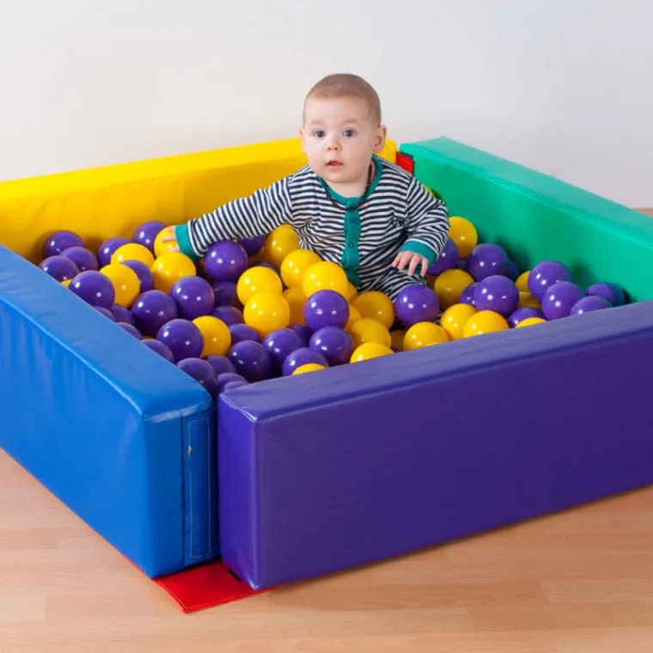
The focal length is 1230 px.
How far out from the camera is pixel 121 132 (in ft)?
10.9

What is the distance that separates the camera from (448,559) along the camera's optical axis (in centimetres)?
186

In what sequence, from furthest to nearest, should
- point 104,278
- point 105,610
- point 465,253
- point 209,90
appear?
1. point 209,90
2. point 465,253
3. point 104,278
4. point 105,610

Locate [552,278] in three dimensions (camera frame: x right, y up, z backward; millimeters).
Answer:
(450, 95, -2434)

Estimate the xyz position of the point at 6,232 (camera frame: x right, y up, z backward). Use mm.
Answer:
(-647, 190, -2477)

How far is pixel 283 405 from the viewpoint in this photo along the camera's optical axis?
5.46 feet

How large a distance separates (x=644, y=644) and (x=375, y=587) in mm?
386

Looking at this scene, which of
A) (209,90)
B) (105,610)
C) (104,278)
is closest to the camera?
(105,610)

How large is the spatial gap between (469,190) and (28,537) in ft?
4.31

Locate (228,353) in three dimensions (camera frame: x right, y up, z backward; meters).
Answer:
(-0.17, -0.05, -2.16)

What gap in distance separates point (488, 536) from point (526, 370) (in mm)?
284

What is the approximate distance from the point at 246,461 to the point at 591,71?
2.19 m

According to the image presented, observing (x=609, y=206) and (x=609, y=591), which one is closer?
(x=609, y=591)

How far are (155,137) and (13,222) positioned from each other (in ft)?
3.04

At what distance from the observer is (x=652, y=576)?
1835 millimetres

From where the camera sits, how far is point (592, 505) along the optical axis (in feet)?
6.63

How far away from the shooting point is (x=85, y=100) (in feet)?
10.6

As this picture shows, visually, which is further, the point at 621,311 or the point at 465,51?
the point at 465,51

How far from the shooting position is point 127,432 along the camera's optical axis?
5.61 ft

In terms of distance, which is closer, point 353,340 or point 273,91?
point 353,340

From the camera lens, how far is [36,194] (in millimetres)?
2494

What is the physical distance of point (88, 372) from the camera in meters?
1.78

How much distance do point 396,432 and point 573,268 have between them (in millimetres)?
912
